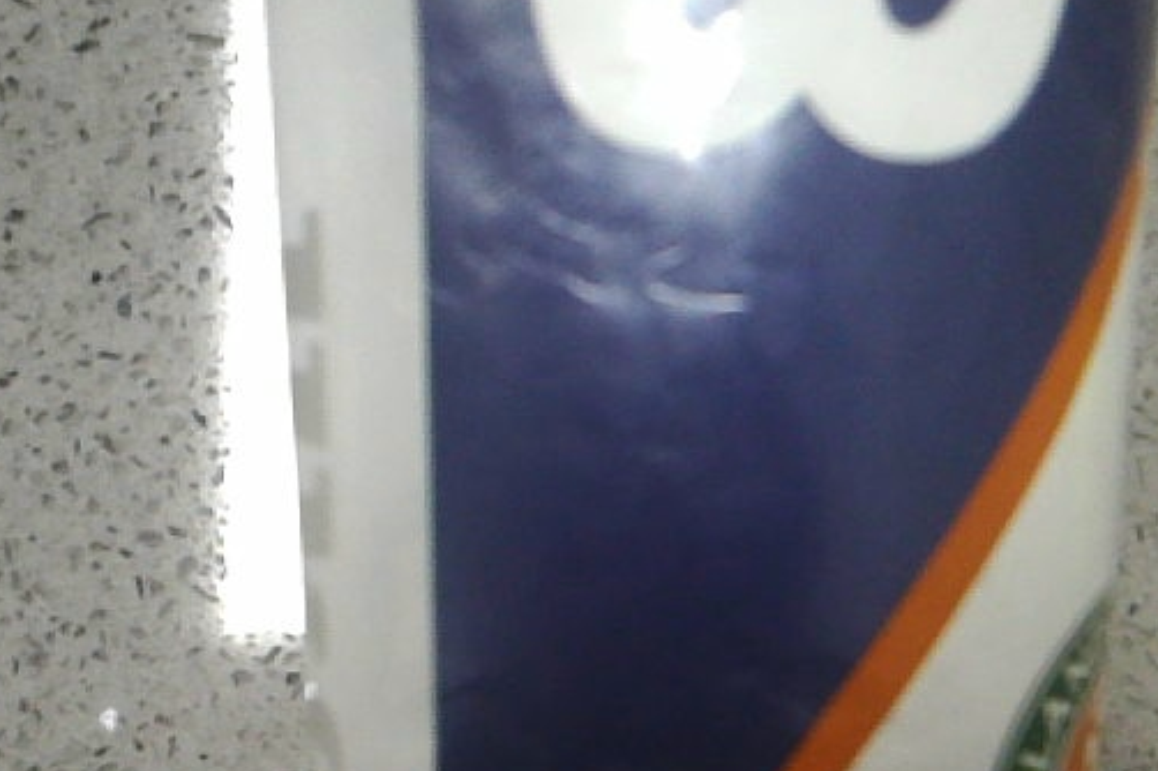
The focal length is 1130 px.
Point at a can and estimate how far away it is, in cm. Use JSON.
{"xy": [711, 326], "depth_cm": 7.4}
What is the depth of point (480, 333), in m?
0.075
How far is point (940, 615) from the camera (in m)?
0.080
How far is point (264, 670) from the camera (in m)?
0.150
